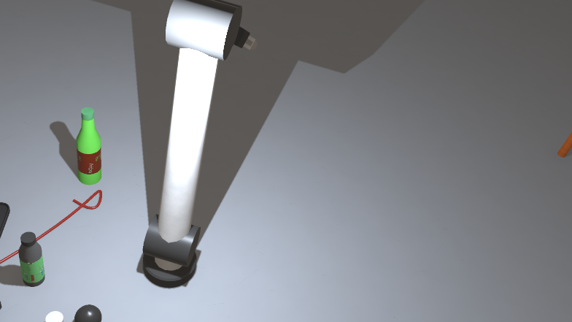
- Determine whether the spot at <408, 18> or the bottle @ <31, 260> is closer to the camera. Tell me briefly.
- Going with the bottle @ <31, 260>.
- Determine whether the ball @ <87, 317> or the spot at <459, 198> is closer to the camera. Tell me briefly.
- Going with the ball @ <87, 317>.
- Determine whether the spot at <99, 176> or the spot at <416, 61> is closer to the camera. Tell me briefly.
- Going with the spot at <99, 176>.
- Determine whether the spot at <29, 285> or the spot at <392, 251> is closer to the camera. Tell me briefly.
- Going with the spot at <29, 285>.
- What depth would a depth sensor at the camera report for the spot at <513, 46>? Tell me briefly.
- Roughly 2.63 metres from the viewpoint.
